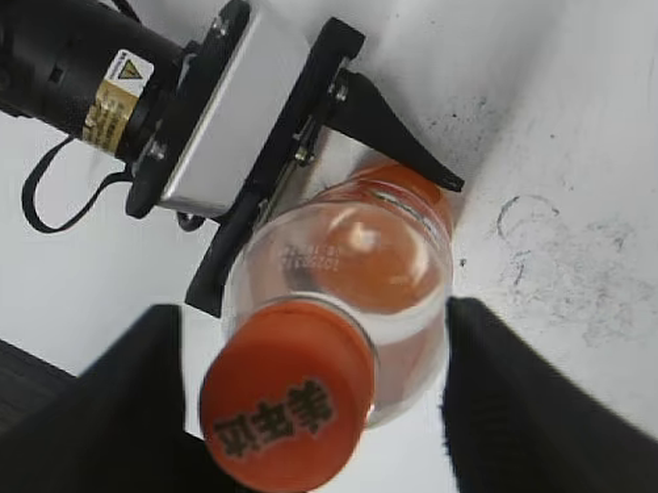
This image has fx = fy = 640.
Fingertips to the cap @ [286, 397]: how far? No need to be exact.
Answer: 2 cm
